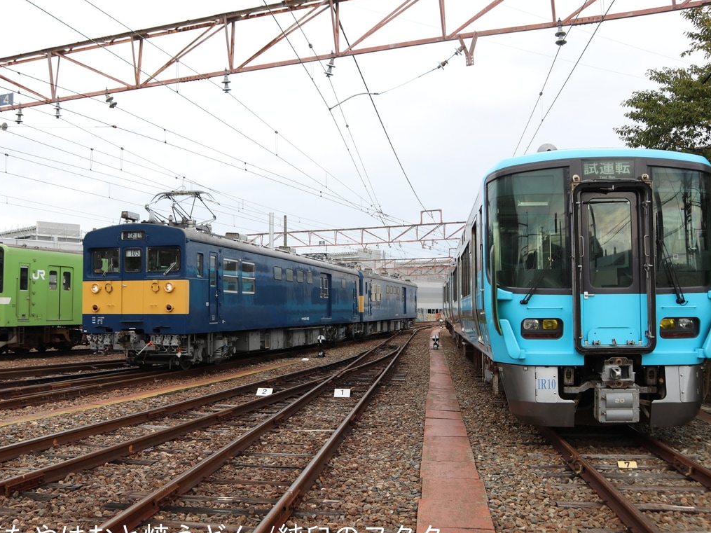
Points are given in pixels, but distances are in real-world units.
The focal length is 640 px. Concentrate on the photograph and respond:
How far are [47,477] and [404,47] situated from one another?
23.4 feet

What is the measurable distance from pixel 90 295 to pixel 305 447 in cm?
790

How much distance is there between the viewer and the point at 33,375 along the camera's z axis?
42.5 ft

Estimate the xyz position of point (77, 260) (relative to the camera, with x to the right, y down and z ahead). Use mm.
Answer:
(-7996, -161, 18236)

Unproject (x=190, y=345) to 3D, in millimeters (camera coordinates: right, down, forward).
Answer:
(-3312, 1589, 12862)

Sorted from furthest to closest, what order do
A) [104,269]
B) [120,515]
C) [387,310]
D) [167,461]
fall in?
1. [387,310]
2. [104,269]
3. [167,461]
4. [120,515]

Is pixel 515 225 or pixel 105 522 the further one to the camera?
pixel 515 225

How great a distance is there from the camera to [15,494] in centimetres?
491

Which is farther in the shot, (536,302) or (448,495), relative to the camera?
(536,302)

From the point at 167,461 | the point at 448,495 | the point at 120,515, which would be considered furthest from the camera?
the point at 167,461

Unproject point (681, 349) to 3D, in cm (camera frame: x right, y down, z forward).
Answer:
(307, 78, 618)

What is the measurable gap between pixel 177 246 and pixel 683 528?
9957 mm

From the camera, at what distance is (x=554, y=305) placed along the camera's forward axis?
246 inches

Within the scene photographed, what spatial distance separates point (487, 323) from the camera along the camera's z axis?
6.88 meters

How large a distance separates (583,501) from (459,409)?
4.42 metres

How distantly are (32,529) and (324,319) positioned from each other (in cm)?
1699

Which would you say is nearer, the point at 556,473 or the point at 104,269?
the point at 556,473

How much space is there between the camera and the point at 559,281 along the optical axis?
6.31 meters

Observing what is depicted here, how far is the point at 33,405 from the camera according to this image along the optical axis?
30.1 ft

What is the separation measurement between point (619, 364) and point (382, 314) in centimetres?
2476

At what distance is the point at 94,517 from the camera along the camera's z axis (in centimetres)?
445

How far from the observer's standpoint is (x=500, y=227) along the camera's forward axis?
6.56 meters

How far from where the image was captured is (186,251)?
1233 centimetres
